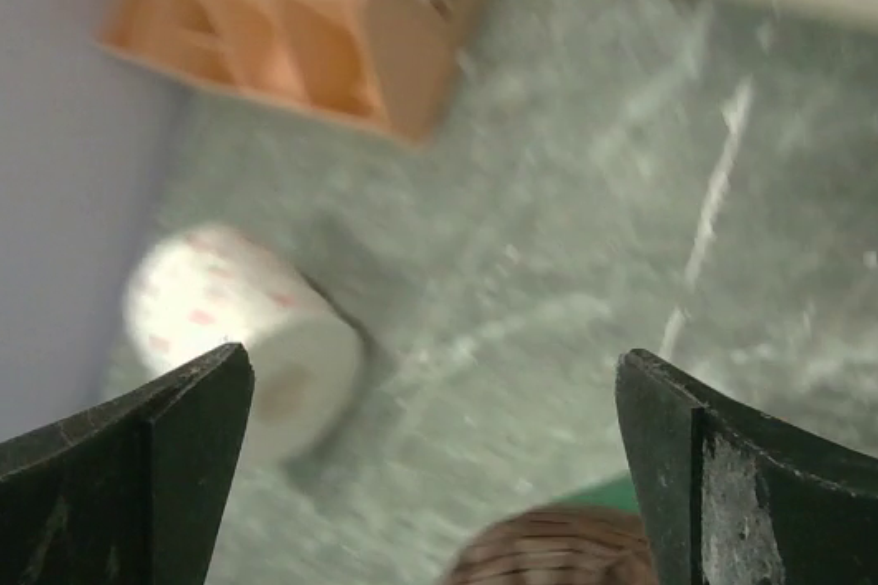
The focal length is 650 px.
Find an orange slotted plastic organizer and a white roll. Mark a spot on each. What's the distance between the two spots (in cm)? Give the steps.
Orange slotted plastic organizer: pixel (326, 2), depth ~ 38.5 cm
White roll: pixel (209, 288), depth ~ 37.8 cm
Difference in the image plane ~ 18.3 cm
Depth difference = 38.5 - 37.8 = 0.7 cm
Distance = sqrt(difference in the image plane**2 + depth difference**2) = sqrt(18.3**2 + 0.7**2) = 18.3 cm
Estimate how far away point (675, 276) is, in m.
0.311
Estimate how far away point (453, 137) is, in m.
0.410
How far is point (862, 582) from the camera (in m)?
0.063
